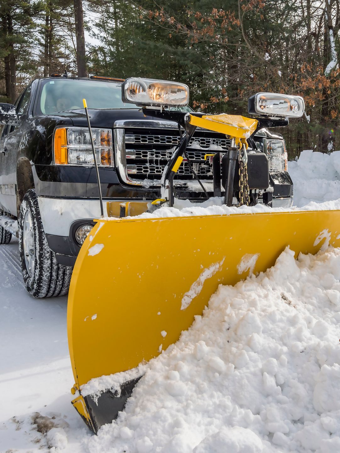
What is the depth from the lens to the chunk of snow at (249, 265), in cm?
231.8
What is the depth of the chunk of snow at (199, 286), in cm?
214.5
